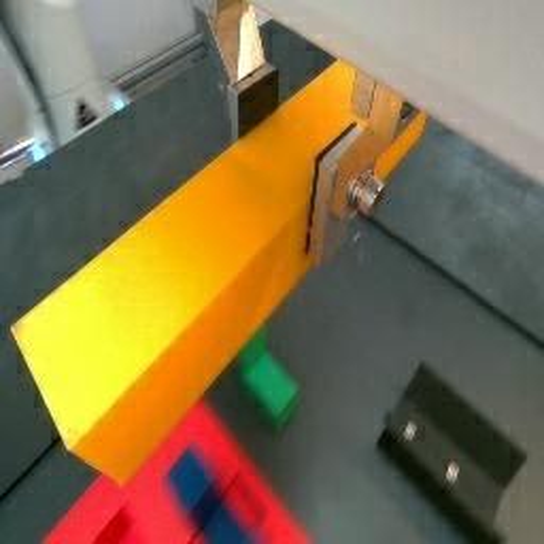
Question: For the log: distance between the spot at pixel x=440, y=183 and the spot at pixel x=130, y=111, in centimetres? No need to be exact. Say it as you would aloud.
Answer: forty-four centimetres

Question: How far do you reckon the spot at pixel x=296, y=345 is from the spot at pixel x=404, y=351, in centimetres? No need to be exact. Say it as you would aloud.
Answer: fourteen centimetres

Question: Next, the distance between the spot at pixel x=315, y=177 and the spot at pixel x=304, y=304. In centimetres, please. No need to be exact. Say it as you would aloud.
Answer: thirty-five centimetres

Question: So how far away from us is the spot at pixel x=304, y=304 in this picture, in centimetres? No need to be exact. Say it as you would aloud.
Answer: forty-seven centimetres

